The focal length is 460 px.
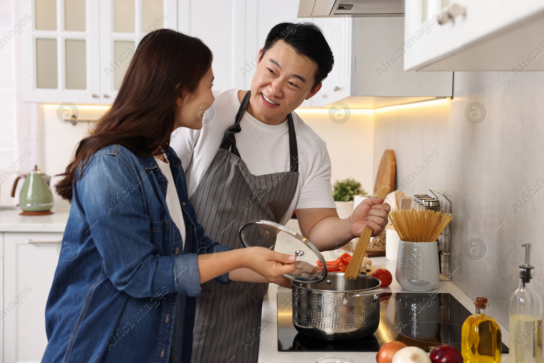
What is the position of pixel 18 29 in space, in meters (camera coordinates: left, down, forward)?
(1.46, -0.88, 2.68)

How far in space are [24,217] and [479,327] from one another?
7.62ft

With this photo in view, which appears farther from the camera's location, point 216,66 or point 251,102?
point 216,66

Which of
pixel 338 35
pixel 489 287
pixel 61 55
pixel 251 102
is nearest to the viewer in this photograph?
pixel 489 287

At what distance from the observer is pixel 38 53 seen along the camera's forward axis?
2.56m

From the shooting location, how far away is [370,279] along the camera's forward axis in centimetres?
107

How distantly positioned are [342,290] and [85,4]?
2234 millimetres

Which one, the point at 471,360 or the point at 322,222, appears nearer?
the point at 471,360

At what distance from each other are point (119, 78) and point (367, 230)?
190cm

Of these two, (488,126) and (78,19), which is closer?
(488,126)

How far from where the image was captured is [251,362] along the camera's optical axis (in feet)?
4.10

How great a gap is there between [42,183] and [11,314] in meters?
0.70

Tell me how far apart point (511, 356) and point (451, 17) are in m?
0.60

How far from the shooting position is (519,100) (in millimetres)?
1018

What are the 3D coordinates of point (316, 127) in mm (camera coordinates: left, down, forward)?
(-285, -345, 2959)

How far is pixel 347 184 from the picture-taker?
2.57 meters

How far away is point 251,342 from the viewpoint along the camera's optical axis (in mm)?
1278

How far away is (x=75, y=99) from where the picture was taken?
2.56 m

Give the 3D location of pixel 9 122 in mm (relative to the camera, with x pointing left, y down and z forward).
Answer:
(1565, -350, 2766)

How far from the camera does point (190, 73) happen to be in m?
0.96

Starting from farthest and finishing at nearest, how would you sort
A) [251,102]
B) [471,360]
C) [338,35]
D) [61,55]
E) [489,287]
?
1. [61,55]
2. [338,35]
3. [251,102]
4. [489,287]
5. [471,360]

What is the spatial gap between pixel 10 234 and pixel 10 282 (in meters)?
0.24

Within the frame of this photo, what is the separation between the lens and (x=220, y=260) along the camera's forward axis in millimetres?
881
